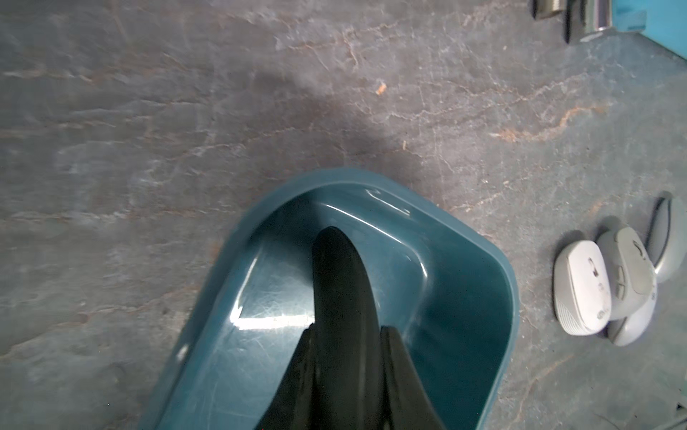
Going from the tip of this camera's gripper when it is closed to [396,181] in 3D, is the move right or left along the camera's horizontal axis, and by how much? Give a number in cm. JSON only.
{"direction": "right", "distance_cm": 3.6}

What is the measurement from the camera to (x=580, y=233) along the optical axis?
0.268m

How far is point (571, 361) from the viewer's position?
29.2 cm

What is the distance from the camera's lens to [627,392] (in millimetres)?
359

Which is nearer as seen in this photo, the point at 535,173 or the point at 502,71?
the point at 502,71

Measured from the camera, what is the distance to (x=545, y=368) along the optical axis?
273mm

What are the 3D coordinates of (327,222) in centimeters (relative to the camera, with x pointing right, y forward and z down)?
(-1.3, 15.5, 0.8)

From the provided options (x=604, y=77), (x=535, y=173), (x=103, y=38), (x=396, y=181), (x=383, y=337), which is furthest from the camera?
(x=604, y=77)

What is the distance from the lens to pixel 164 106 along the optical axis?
0.123 meters

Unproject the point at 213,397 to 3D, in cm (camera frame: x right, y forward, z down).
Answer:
(-8.0, 14.4, 10.6)

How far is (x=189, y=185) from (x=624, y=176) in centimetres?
44.6

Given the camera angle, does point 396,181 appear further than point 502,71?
No

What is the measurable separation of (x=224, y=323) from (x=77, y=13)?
0.514 feet

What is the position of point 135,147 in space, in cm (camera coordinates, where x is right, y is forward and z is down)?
(-10.7, 12.1, -2.9)

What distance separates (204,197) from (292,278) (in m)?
0.068

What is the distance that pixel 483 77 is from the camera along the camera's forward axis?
0.195m

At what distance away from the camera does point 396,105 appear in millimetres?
170

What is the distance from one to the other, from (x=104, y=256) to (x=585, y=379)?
1.648 feet

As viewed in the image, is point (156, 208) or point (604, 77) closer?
point (156, 208)

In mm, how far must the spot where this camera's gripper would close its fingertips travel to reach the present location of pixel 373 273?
80

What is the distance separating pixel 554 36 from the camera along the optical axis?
21.7 cm

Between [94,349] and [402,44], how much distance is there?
0.803ft

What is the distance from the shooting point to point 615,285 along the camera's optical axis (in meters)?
0.260

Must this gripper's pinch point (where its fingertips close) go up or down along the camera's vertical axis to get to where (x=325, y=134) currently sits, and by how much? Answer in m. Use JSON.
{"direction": "up", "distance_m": 0.095}

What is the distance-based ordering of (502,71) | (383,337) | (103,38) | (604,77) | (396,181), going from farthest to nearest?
(604,77), (502,71), (396,181), (103,38), (383,337)

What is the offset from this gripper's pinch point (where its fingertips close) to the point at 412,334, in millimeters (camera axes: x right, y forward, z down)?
(49, 87, 39)

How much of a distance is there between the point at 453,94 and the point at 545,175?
13.4 cm
